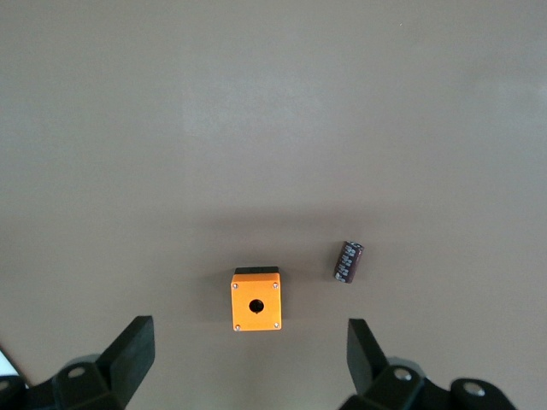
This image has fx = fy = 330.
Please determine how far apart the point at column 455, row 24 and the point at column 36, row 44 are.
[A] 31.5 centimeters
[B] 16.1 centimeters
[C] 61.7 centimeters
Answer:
C
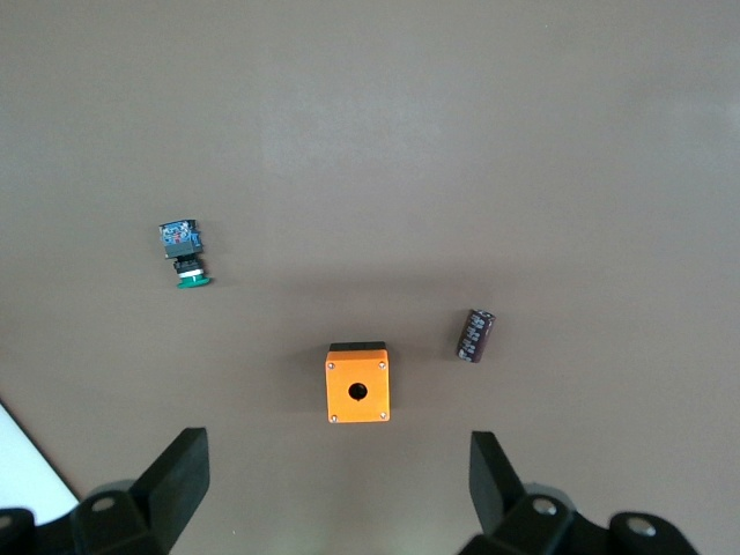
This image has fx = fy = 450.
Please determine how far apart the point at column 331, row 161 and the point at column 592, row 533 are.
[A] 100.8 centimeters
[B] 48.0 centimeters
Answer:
B
